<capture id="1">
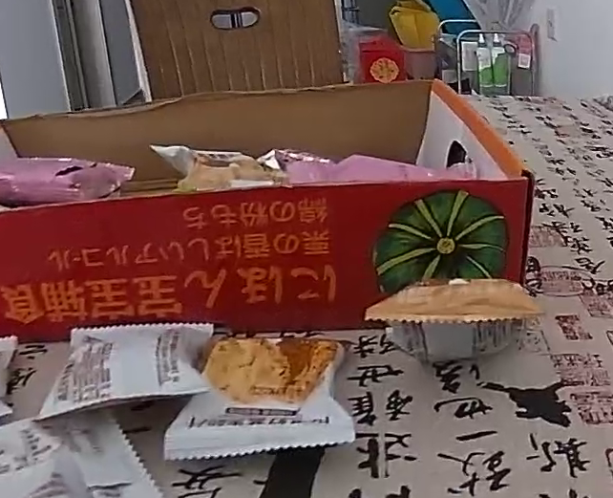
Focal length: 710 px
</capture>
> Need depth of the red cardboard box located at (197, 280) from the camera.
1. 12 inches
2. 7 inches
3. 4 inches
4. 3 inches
1.
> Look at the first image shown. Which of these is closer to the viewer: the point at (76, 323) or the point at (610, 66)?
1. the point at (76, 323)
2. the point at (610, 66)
1.
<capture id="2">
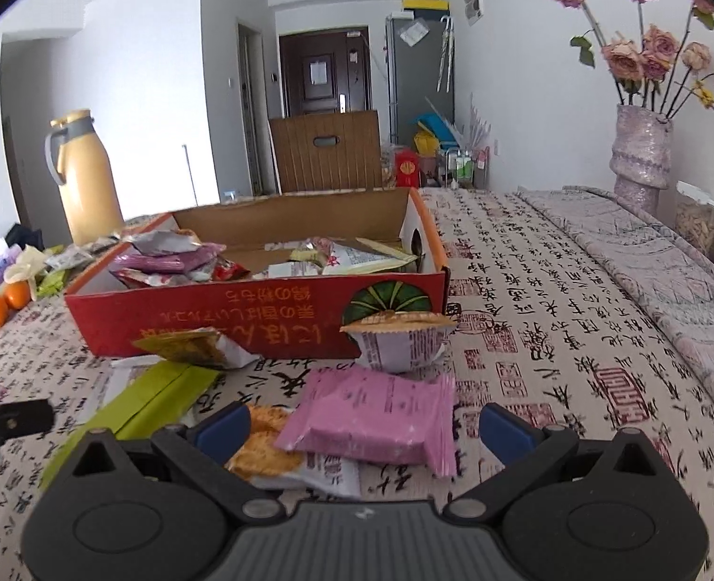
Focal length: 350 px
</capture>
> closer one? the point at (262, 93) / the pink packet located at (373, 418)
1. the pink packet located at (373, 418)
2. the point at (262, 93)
1.
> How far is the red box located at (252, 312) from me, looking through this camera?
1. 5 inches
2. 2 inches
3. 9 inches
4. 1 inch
3.
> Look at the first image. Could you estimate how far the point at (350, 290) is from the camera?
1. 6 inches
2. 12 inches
2.
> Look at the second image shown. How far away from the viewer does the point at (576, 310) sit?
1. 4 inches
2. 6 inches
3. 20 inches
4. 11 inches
4.
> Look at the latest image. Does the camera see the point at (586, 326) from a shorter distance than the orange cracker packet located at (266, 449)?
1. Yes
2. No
2.
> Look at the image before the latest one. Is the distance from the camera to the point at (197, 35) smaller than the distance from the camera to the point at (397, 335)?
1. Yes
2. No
2.
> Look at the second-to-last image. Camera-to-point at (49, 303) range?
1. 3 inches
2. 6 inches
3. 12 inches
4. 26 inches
3.
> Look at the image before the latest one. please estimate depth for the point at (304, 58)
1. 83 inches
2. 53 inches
2.
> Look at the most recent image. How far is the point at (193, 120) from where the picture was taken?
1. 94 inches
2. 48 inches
1.
